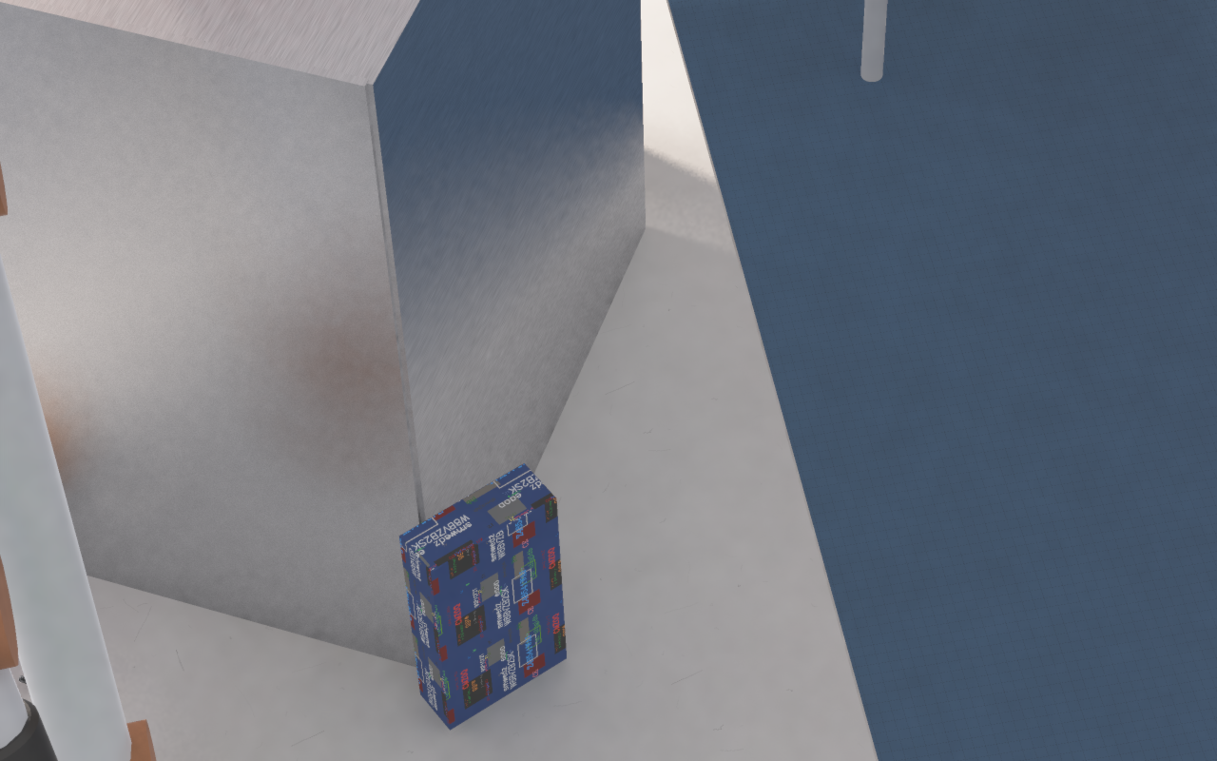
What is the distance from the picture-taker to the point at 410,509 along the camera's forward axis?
6.250 ft

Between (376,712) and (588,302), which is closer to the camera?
(376,712)

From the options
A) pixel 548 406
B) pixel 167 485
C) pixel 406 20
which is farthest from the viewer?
pixel 548 406

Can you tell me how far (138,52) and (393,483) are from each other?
36.8cm

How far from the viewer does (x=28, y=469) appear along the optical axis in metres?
1.615

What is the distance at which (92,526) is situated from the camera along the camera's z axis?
2.055 meters

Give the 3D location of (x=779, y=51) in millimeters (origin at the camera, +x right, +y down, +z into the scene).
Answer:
(220, -423, 3779)

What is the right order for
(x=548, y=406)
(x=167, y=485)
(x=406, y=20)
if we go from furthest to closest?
(x=548, y=406) > (x=167, y=485) > (x=406, y=20)

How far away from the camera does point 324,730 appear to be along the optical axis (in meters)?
2.020

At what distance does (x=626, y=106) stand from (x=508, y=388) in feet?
0.841

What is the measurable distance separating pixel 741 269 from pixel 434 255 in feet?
1.744

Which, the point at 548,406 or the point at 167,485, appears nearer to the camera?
the point at 167,485

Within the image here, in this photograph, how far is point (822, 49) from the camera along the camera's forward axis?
377.9 centimetres

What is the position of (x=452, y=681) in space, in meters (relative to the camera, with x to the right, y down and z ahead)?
(-0.105, 0.203, 1.977)

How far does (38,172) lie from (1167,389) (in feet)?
6.300

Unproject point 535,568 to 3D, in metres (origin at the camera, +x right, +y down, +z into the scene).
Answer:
(-0.048, 0.125, 1.950)

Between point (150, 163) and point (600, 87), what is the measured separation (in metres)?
0.447

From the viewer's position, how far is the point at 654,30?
245.4 centimetres

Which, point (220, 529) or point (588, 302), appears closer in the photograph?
point (220, 529)

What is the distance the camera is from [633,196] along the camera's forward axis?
88.49 inches

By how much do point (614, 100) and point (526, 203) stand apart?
0.623 feet

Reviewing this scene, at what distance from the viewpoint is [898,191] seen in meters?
3.616

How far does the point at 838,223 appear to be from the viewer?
358.5cm
